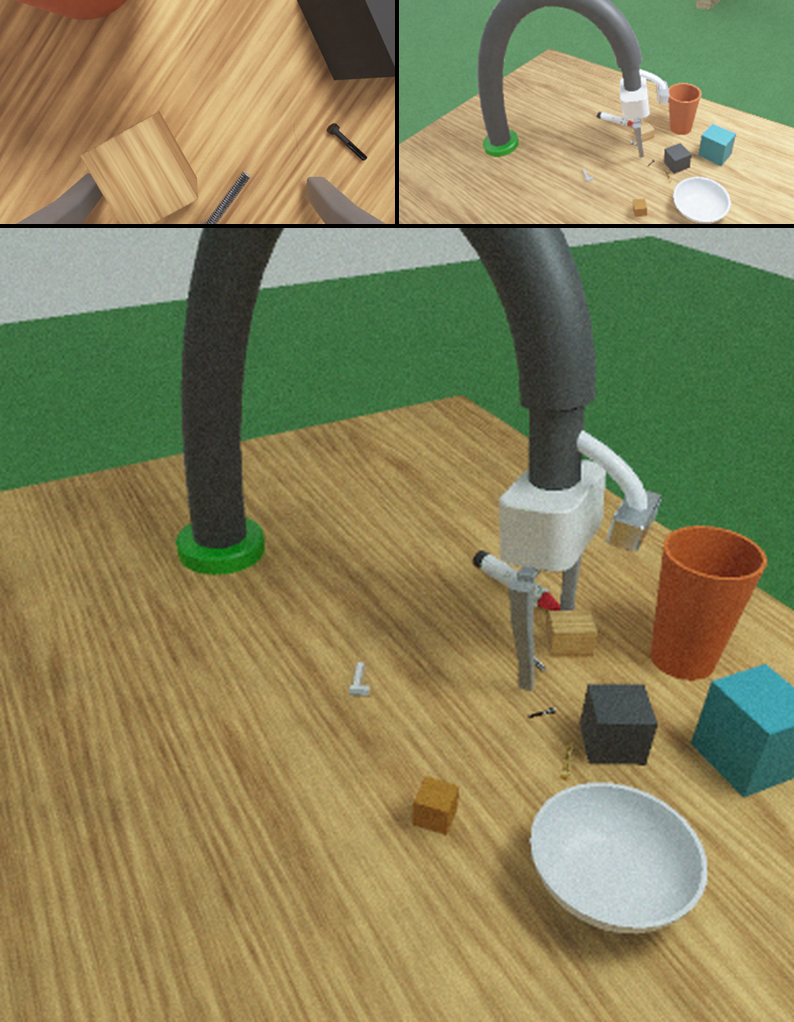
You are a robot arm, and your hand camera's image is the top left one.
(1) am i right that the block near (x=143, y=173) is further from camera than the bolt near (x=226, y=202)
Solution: No
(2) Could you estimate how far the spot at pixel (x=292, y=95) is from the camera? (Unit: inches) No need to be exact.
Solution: Looks like 6 in.
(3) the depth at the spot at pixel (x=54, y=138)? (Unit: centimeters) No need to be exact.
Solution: 14 cm from the camera.
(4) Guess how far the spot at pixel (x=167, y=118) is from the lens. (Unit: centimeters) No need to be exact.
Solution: About 14 cm from the camera.
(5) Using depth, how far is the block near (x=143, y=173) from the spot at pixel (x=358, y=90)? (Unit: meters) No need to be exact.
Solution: Somewhere around 0.11 m.
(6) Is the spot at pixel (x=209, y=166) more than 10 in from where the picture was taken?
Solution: No
